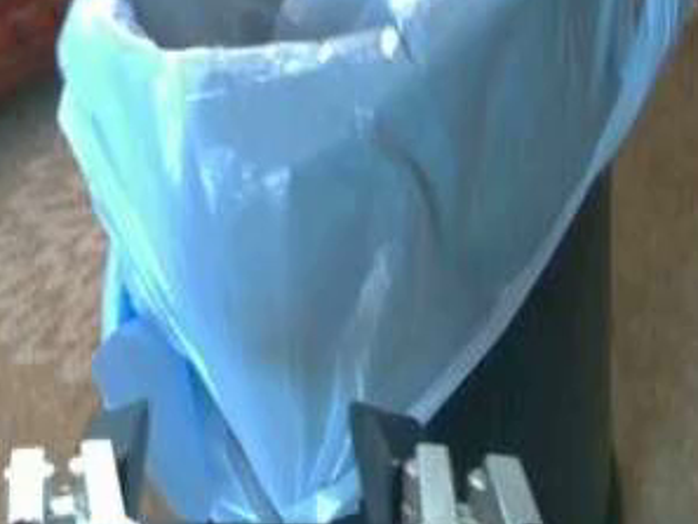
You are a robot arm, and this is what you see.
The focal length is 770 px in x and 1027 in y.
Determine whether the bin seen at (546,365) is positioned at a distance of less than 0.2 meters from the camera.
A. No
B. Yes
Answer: A.
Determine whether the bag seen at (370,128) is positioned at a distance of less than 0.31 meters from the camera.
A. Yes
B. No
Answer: A.
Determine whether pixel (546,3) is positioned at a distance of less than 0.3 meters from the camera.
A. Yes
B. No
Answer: A.
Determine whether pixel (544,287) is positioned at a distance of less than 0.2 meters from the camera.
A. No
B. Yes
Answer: A.
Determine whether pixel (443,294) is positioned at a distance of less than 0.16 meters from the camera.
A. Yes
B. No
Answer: B.
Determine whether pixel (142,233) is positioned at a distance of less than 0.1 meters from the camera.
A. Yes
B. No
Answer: B.
